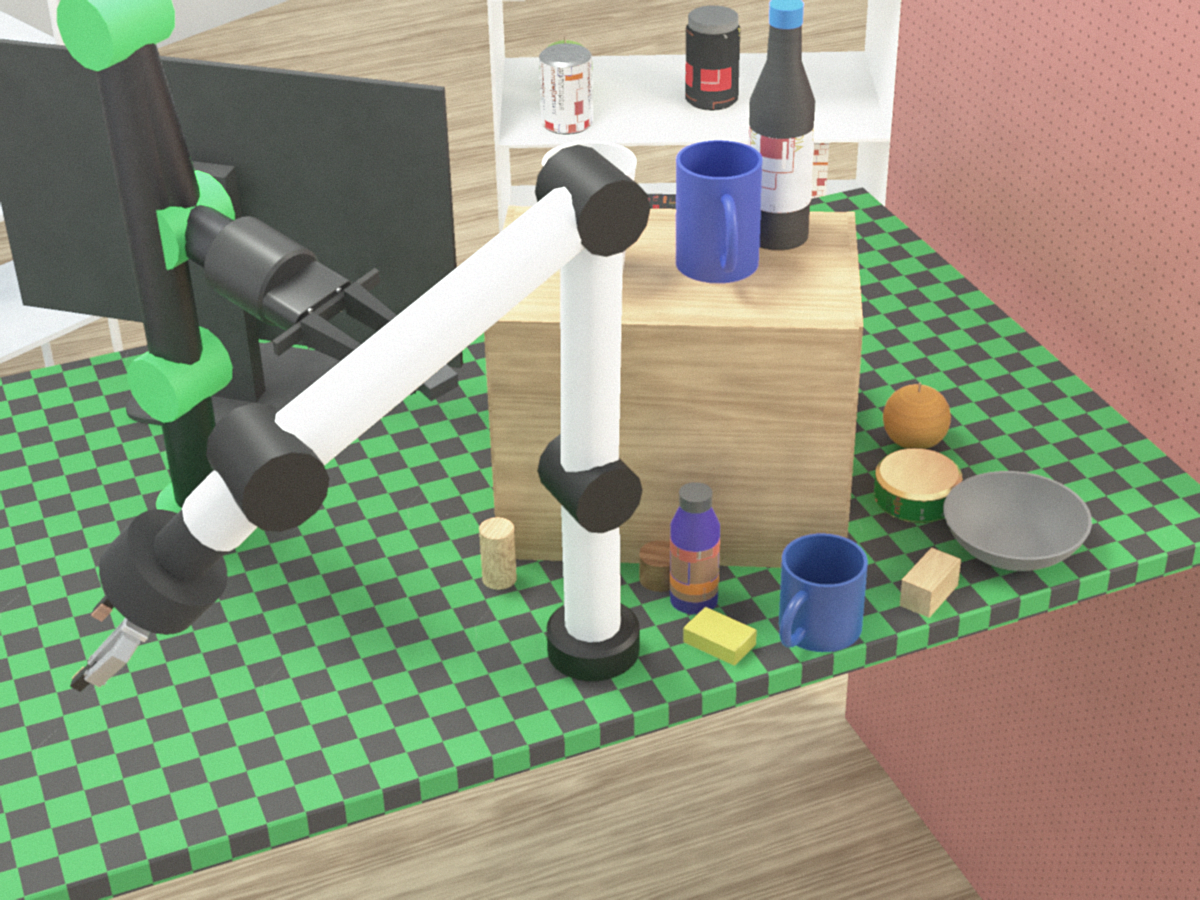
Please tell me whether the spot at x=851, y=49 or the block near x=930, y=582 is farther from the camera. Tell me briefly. The spot at x=851, y=49 sits farther back.
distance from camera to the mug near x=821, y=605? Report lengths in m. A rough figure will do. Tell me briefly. It's roughly 1.7m from the lens.
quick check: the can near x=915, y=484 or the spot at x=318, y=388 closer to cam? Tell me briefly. That would be the spot at x=318, y=388.
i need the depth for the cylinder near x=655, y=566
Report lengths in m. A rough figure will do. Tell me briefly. 1.8m from the camera.
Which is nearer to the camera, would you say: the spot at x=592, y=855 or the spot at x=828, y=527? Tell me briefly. The spot at x=828, y=527 is in front.
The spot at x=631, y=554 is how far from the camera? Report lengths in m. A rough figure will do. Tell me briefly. About 1.9m from the camera.
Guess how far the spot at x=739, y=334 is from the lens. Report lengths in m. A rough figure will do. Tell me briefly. Depth: 1.7m.
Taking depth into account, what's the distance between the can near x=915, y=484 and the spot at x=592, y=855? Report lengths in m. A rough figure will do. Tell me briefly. Close to 1.1m.
